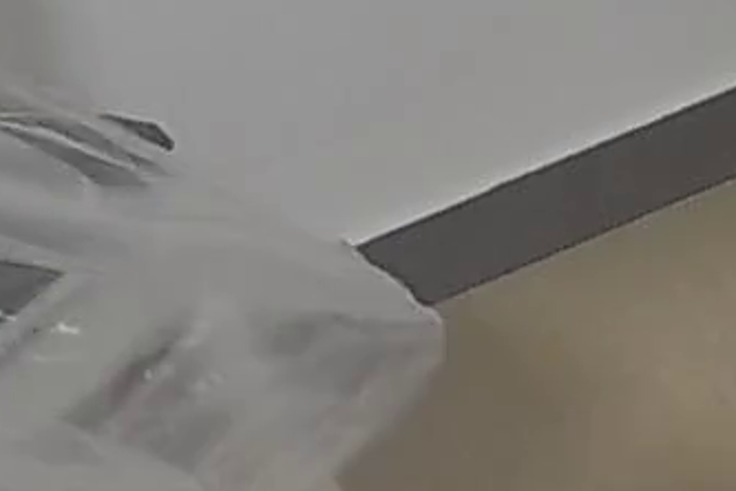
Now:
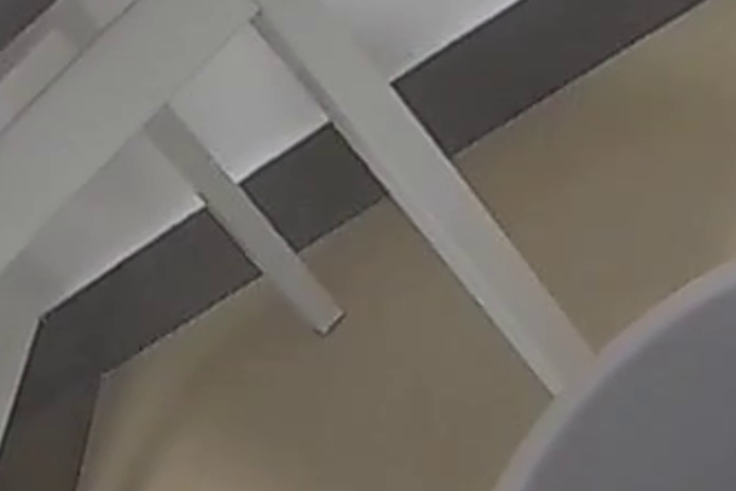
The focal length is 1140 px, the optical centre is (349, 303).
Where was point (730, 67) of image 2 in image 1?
[550, 335]
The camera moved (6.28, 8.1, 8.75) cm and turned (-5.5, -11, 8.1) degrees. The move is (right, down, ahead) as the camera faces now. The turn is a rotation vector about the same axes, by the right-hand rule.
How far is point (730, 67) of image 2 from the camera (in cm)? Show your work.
Match in image 1: (550, 335)
Lens distortion: too large to triangulate
Depth ~ 85.8 cm
